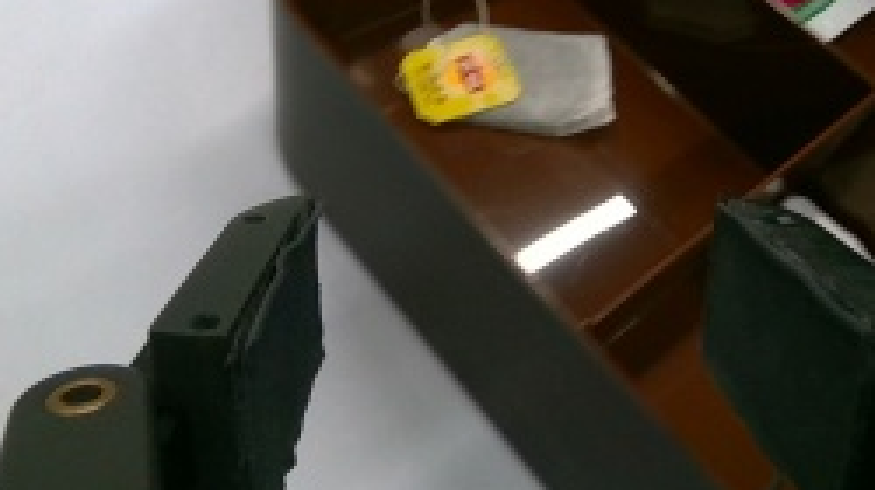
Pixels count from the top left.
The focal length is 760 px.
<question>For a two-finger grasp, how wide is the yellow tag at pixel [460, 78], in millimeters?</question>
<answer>34 mm</answer>
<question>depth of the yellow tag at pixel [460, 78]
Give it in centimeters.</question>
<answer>23.2 cm</answer>
